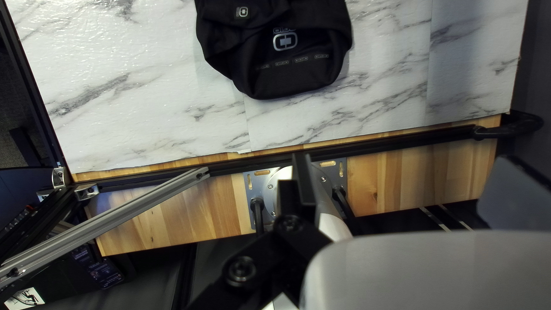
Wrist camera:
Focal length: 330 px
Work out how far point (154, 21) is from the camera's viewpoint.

0.467 m

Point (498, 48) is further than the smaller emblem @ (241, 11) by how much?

0.099 m

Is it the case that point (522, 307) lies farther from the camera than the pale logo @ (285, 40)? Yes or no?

no

